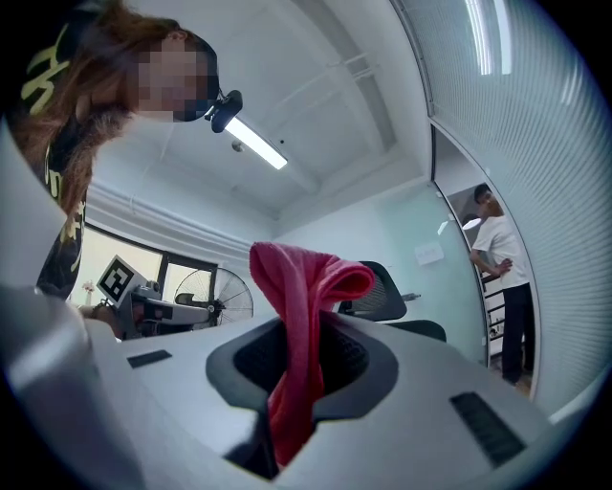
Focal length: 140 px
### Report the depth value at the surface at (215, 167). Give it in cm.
224.9 cm

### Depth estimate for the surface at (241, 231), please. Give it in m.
2.738 m

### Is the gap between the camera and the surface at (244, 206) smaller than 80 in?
no

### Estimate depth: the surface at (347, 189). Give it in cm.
247.3 cm

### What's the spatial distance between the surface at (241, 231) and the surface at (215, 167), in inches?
51.9 in

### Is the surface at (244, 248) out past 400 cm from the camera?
no

